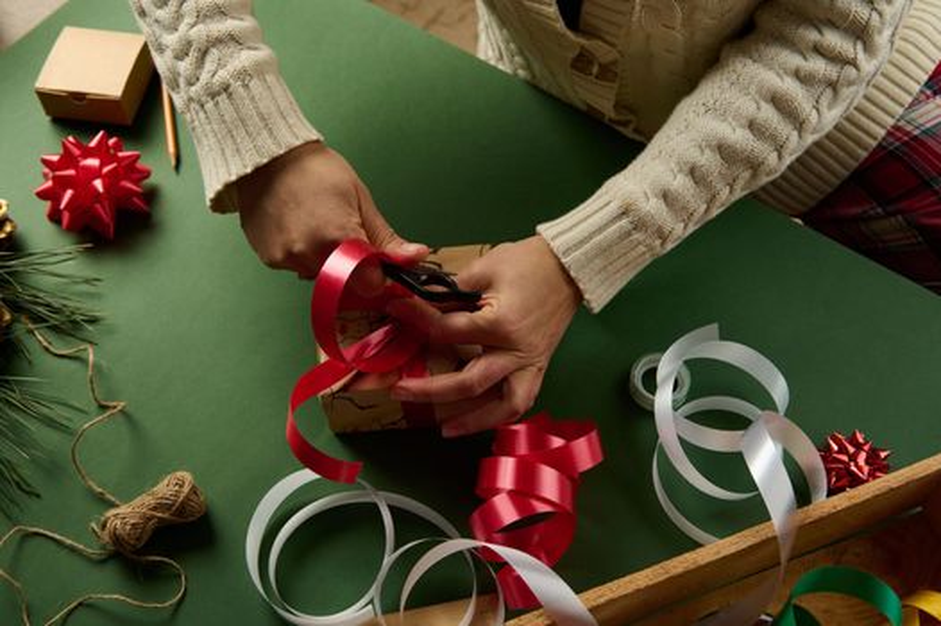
Prompt: Which of these is bigger in the real scene: the spool of twine near column 151, row 514 or the small kraft gift box near column 374, row 389? Tell me briefly.
Response: The small kraft gift box, I'd say.

Prompt: hey which is further back, the small kraft gift box near column 374, row 389 or the wooden pencil near column 170, row 127
Tell me briefly.
Response: The wooden pencil lies farther out.

